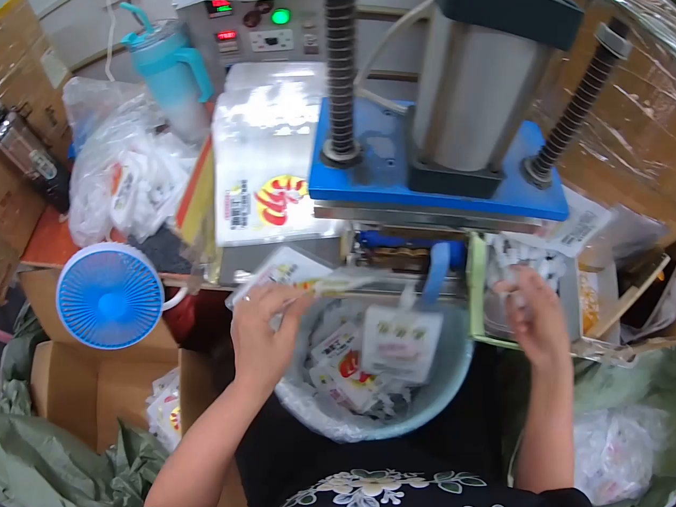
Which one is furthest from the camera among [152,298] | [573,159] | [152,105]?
[152,105]

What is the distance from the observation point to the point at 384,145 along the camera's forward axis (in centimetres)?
27.2

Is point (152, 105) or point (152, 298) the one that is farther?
point (152, 105)

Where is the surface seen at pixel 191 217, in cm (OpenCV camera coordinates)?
(-21.1, -5.2, 43.7)

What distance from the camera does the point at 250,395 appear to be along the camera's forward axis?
0.31 metres

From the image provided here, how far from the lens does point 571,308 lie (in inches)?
15.57

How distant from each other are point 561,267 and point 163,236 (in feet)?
2.13

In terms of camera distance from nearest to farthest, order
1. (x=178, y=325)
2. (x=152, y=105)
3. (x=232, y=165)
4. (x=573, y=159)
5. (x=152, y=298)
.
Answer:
(x=573, y=159)
(x=152, y=298)
(x=232, y=165)
(x=152, y=105)
(x=178, y=325)

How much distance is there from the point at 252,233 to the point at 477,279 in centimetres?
32.7

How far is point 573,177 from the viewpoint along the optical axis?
0.32 metres

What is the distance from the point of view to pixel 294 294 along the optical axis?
0.34m

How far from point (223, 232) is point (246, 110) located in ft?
0.68

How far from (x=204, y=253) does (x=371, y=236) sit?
9.80 inches

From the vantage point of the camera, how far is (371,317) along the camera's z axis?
47.2 cm

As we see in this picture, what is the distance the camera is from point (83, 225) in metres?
0.47

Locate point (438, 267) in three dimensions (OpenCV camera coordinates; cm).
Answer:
(13.3, 1.7, 42.0)

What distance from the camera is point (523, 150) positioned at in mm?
270

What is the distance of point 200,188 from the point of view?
1.506 feet

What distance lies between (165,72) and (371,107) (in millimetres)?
426

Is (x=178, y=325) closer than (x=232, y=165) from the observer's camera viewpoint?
No

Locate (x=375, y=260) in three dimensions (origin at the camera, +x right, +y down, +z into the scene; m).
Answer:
(0.050, 0.009, 0.442)

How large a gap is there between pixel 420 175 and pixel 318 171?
0.08 metres

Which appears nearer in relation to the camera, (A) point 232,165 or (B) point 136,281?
(B) point 136,281
